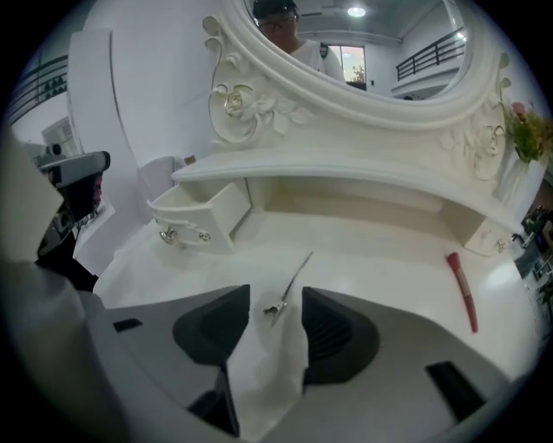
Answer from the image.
* **the spot at pixel <371, 201> range from camera:** 22 centimeters
* **depth at the spot at pixel <325, 161>:** 14 centimeters
* **the small drawer at pixel <200, 216> depth value:** 13 centimeters
* **depth at the spot at pixel <171, 202>:** 20 centimeters
* **camera-to-spot at pixel <260, 174> distance:** 15 centimeters
